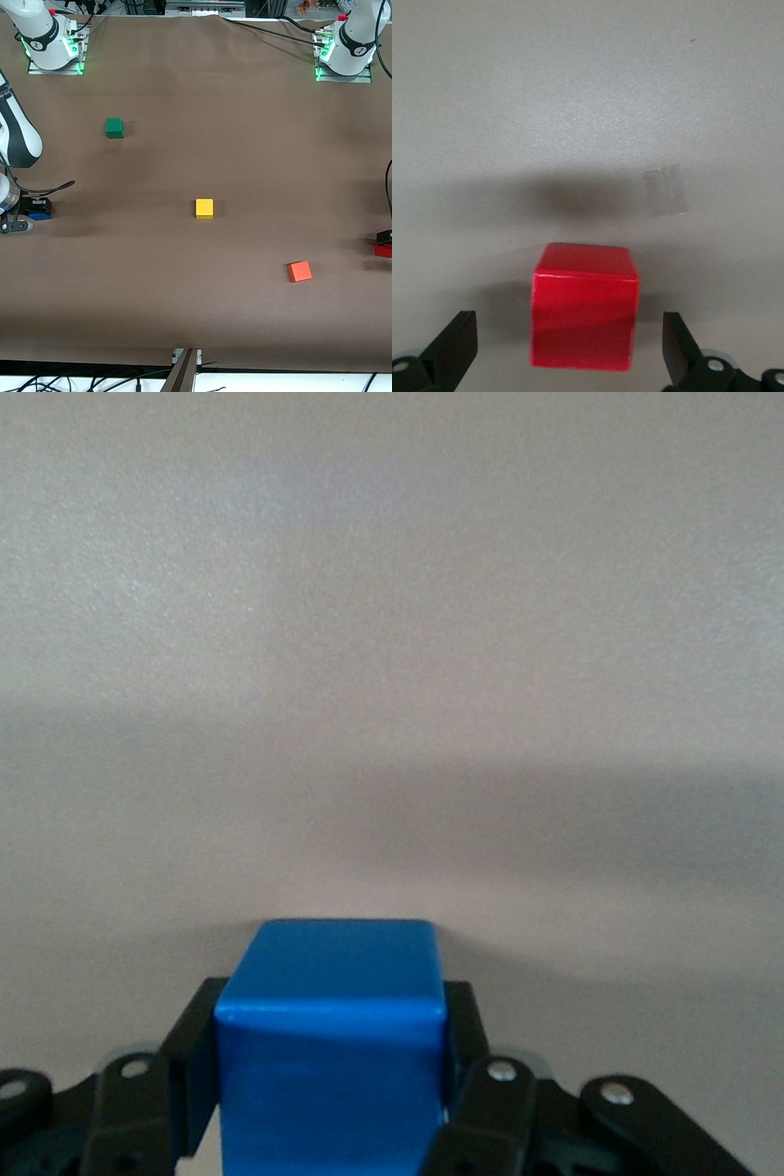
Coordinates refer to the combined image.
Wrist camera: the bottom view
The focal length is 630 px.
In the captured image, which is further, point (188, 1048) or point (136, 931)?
point (136, 931)

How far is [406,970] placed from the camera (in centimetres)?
14.4

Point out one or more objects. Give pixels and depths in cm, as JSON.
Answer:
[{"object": "blue block", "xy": [330, 1038], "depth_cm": 13.0}]

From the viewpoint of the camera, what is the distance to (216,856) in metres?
0.175

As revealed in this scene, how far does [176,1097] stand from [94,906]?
0.260 ft

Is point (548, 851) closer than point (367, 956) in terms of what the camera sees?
No

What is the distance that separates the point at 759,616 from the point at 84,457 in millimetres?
178

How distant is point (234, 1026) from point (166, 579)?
4.44 inches

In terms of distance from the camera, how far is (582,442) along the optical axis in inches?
6.14

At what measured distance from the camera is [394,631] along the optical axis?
0.164 m

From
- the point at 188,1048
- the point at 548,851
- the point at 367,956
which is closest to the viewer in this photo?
the point at 188,1048

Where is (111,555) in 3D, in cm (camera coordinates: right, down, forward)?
(-7.3, -6.0, 16.4)

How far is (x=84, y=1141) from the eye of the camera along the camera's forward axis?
103 mm

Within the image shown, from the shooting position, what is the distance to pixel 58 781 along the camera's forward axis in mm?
173

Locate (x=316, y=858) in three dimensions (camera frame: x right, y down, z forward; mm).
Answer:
(-21, 21, 174)

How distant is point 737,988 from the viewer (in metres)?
0.176

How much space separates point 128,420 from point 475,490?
90mm

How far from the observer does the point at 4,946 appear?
7.14 inches
